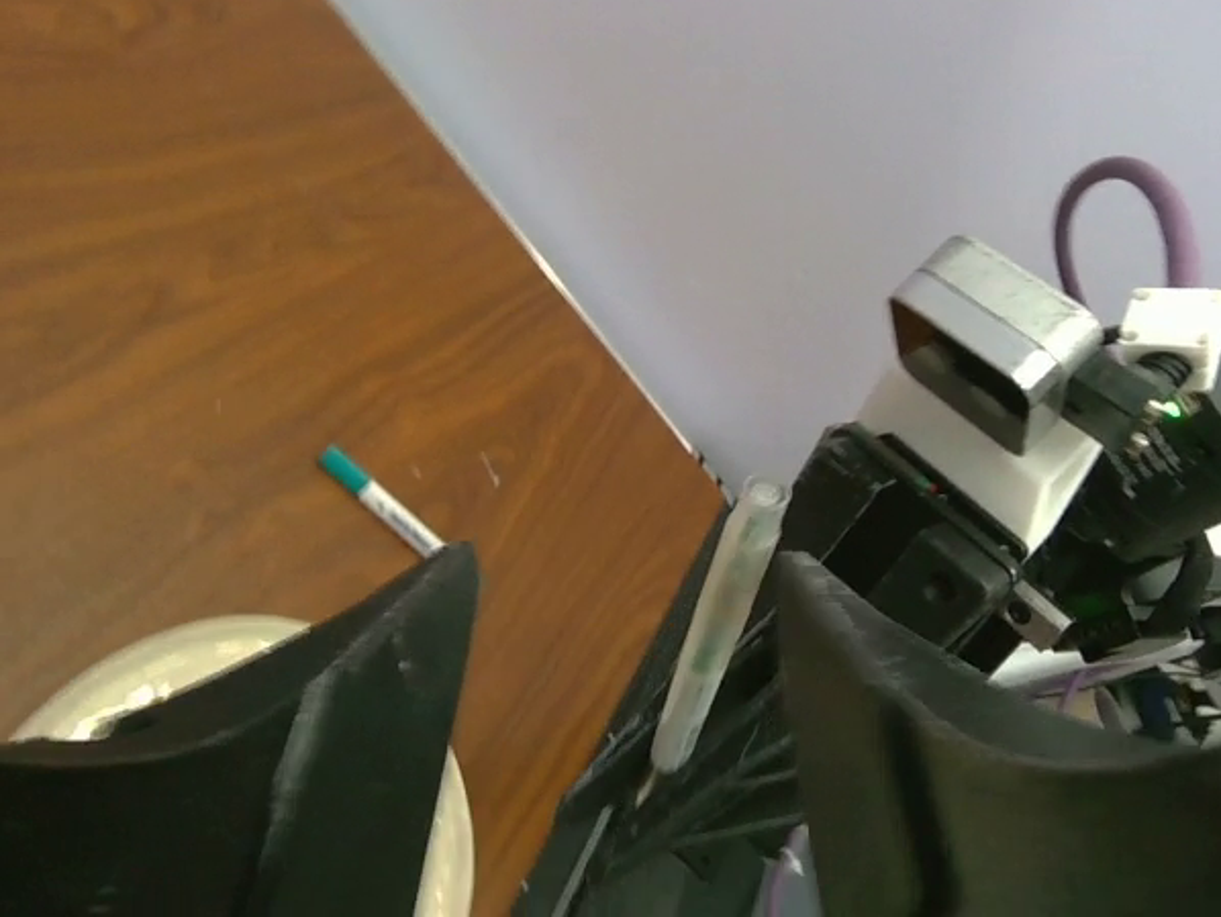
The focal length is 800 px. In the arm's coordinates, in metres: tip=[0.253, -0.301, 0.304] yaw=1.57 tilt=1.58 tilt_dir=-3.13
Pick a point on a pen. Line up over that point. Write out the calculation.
Pen: at (333, 458)
Where the gripper would land: (110, 867)
Gap right in the picture ≈ 0.025 m
Gap up in the picture ≈ 0.216 m
Picture right, in the arm's axes = (cos(yaw), sin(yaw)) = (cos(1.57), sin(1.57)) = (0.001, 1.000)
Picture up, in the arm's axes = (-sin(yaw), cos(yaw)) = (-1.000, 0.001)
Move = gap right · picture right + gap up · picture up = 0.025 · (0.001, 1.000) + 0.216 · (-1.000, 0.001) = (-0.216, 0.025) m
New position = tip + move = (0.253, -0.301) + (-0.216, 0.025) = (0.037, -0.276) m
Length of the move = √((-0.216)² + 0.025²) = 0.217 m
Lined up before moving (within 0.02 m)? 0.217 ≥ 0.02, so no
